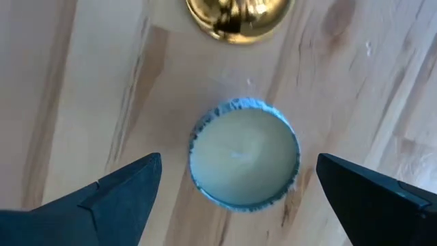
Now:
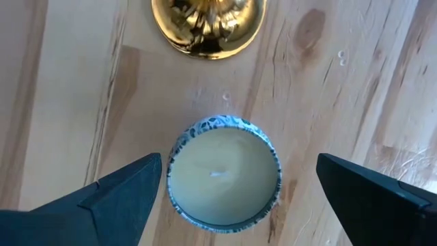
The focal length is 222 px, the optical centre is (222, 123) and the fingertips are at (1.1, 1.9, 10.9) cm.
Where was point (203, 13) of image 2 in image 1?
out of view
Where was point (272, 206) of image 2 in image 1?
[288, 188]
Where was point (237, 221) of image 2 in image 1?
[254, 201]
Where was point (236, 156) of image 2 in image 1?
[257, 137]
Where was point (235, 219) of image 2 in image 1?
[252, 199]
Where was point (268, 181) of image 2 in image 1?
[286, 164]
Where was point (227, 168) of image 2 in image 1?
[248, 149]
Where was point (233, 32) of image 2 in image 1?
[260, 19]
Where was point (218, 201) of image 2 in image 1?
[236, 181]
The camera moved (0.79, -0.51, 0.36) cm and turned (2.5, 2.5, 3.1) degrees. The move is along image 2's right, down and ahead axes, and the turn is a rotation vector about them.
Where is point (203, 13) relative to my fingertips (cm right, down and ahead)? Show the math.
Match in image 1: out of view, so can't triangulate
Depth by eye ≈ 12.4 cm
Right of the camera = (x - centre x) * depth / focal length = (203 - 222) * 12.4 / 222 = -1.1 cm
Down from the camera = (y - centre y) * depth / focal length = (13 - 123) * 12.4 / 222 = -6.1 cm
From the fingertips = (right, down, depth) - fingertips = (-1.1, -6.1, 12.4) - (1.1, 1.9, 10.9) = (-2.2, -8.0, 1.5) cm
Between the fingers? no
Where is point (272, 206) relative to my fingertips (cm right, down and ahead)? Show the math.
Match in image 1: (288, 188)
Lens distortion: small, but there's too little parallax to triangulate reliably
Depth by eye ≈ 11.8 cm
Right of the camera = (x - centre x) * depth / focal length = (272 - 222) * 11.8 / 222 = 2.7 cm
Down from the camera = (y - centre y) * depth / focal length = (206 - 123) * 11.8 / 222 = 4.4 cm
From the fingertips = (right, down, depth) - fingertips = (2.7, 4.4, 11.8) - (1.1, 1.9, 10.9) = (1.6, 2.5, 0.9) cm
Between the fingers? no
